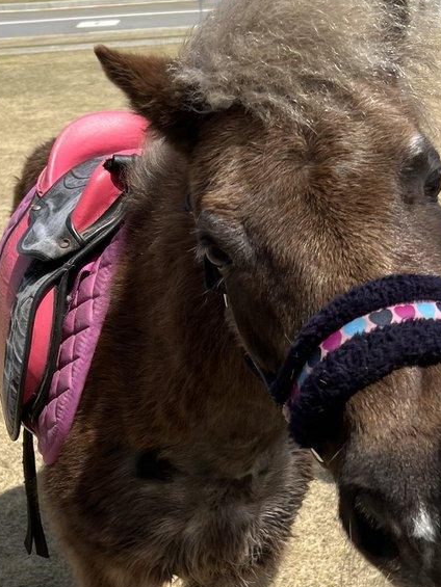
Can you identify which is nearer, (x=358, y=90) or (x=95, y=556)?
(x=358, y=90)

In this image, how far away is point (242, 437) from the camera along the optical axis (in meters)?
1.85

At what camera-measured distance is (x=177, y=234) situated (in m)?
1.86

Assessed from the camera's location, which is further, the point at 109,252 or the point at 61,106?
the point at 61,106

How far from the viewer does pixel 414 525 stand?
45.0 inches

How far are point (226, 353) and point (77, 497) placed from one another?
641mm

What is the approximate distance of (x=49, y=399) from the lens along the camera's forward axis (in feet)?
6.98

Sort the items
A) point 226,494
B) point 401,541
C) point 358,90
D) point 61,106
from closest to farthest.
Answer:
1. point 401,541
2. point 358,90
3. point 226,494
4. point 61,106

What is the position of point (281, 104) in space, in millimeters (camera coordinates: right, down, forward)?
(101, -307, 1411)

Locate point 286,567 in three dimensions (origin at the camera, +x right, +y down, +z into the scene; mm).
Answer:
(276, 1147, 3340)

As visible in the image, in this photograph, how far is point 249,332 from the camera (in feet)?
4.82

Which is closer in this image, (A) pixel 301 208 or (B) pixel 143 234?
(A) pixel 301 208

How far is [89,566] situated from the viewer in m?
2.12

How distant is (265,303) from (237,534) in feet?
2.77

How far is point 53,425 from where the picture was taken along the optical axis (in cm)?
206

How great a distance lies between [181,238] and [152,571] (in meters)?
0.85

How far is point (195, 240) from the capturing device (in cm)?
174

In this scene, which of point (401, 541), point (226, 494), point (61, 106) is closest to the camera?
point (401, 541)

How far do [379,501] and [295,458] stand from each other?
1001mm

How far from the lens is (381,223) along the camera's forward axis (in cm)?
135

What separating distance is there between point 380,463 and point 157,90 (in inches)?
32.6

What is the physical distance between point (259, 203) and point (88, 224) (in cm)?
104

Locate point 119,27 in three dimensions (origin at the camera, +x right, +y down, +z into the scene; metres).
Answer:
(-2.59, -6.75, 22.34)
